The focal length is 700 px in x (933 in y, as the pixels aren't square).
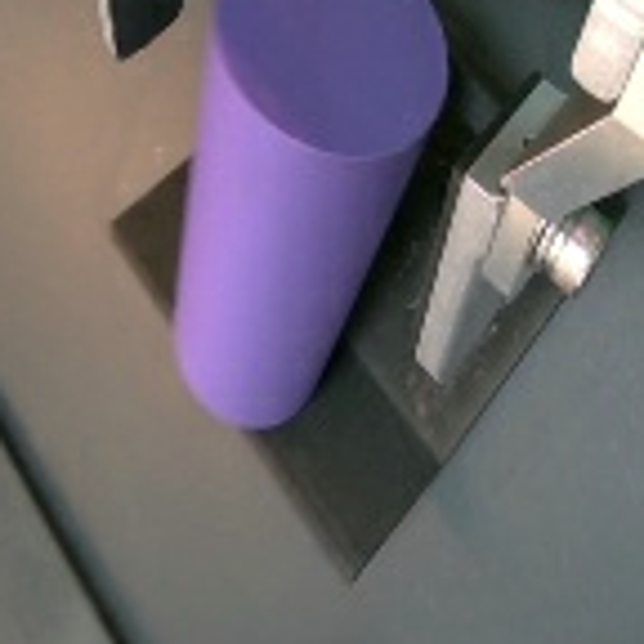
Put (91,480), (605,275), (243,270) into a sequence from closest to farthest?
(243,270), (605,275), (91,480)

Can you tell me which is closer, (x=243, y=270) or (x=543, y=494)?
(x=243, y=270)

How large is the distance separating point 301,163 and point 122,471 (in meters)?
0.193

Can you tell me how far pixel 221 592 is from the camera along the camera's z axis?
0.902 ft

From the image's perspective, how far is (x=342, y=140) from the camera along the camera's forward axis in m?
0.132

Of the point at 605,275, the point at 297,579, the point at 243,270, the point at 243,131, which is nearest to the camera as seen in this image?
the point at 243,131

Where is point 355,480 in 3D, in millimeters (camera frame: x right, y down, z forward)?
(10, 36, 217)

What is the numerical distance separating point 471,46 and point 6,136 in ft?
0.694

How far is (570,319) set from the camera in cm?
21.0

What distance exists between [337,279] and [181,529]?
0.152 m

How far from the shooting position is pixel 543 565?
220mm

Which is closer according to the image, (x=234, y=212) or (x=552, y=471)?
(x=234, y=212)

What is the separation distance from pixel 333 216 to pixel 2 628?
0.759 ft

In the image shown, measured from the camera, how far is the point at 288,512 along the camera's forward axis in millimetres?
258

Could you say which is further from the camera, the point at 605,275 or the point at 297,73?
the point at 605,275

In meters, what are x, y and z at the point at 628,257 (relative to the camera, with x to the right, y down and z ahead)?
(0.084, -0.014, 0.202)

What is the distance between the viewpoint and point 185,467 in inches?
10.92

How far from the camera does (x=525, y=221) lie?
109mm

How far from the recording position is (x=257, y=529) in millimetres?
265

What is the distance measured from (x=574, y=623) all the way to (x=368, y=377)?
0.266 ft

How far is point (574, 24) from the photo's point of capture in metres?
0.202

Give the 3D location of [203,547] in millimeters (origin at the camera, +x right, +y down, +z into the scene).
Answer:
(-48, 68, 277)

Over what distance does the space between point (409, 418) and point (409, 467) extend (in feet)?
0.040
